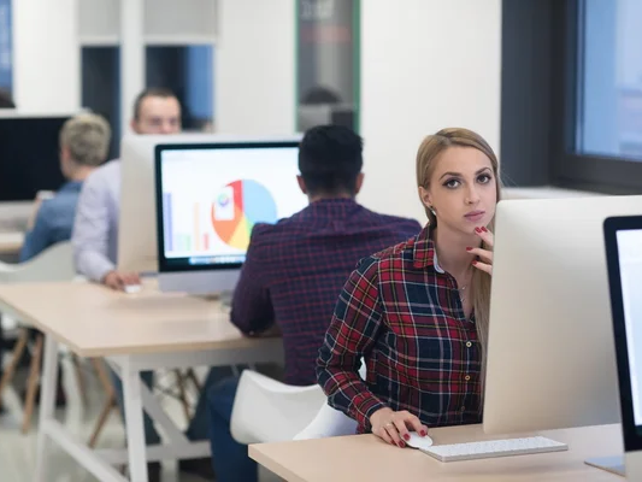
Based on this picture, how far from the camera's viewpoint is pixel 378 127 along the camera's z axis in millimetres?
6732

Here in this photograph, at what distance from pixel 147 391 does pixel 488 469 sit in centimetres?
242

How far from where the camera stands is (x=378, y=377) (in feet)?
11.0

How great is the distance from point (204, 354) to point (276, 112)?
4.82 m

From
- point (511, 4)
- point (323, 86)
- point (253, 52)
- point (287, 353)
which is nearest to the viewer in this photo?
point (287, 353)

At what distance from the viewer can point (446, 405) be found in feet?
10.8

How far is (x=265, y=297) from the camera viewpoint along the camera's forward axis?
14.5ft

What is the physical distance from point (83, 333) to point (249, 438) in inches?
24.3

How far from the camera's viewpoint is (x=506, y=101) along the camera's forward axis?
6182mm

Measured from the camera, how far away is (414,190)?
640 cm

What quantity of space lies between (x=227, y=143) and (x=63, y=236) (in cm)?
200

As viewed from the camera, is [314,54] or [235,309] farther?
[314,54]

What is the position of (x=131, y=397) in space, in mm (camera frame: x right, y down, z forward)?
(-510, 420, 4659)

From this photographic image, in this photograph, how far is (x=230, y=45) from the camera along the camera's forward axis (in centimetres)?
1005

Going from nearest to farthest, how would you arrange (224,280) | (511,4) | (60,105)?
(224,280)
(511,4)
(60,105)

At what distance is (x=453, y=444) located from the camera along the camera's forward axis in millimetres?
3064

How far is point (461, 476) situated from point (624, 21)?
325 cm

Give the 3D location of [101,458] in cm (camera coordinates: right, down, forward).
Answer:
(-67, 67, 530)

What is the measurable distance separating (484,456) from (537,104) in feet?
11.3

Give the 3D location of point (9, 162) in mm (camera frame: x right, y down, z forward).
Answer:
(-1389, -351, 7690)

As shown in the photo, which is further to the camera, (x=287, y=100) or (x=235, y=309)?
(x=287, y=100)

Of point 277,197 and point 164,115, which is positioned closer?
point 277,197

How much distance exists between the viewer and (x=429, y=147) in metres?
3.29
